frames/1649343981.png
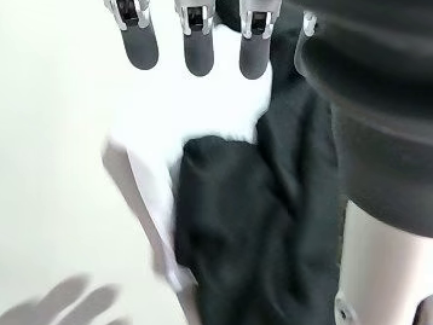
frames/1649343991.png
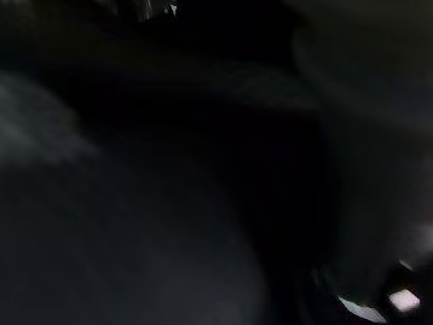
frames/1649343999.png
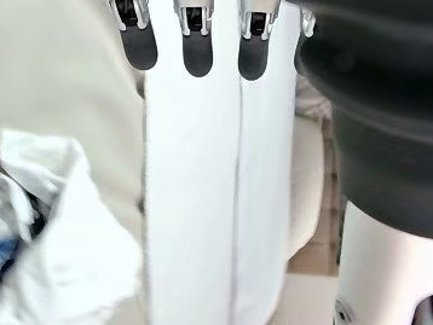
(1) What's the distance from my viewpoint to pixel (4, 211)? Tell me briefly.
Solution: Around 30.8 centimeters.
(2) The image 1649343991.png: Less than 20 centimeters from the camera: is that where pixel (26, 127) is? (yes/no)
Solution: Yes.
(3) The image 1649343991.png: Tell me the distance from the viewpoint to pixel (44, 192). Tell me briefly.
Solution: About 8.4 centimeters from the camera.
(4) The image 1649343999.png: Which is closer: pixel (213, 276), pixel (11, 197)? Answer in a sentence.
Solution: Pixel (11, 197) is nearer the lens.
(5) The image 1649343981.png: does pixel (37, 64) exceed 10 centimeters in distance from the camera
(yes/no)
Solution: Yes.
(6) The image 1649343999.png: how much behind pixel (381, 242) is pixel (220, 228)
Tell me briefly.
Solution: by 76.1 centimeters
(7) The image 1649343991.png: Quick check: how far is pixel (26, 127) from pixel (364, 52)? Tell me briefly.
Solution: Approximately 7.9 centimeters.
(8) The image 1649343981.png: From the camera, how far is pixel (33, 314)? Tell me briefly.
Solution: 26.5 centimeters from the camera.
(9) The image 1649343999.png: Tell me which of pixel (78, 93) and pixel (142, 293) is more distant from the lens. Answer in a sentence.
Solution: It would be pixel (142, 293).
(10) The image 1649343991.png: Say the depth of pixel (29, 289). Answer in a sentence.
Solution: Its depth is about 7.3 centimeters.
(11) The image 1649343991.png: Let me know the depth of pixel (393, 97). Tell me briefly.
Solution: Maybe 6.9 centimeters.
